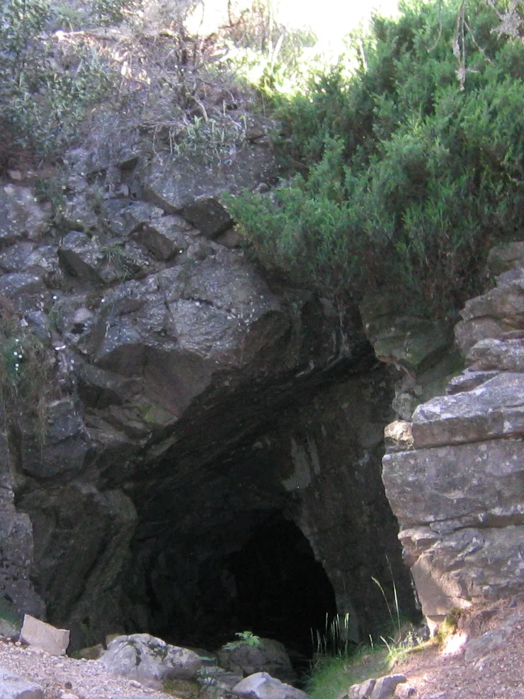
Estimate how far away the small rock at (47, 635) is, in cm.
747.7
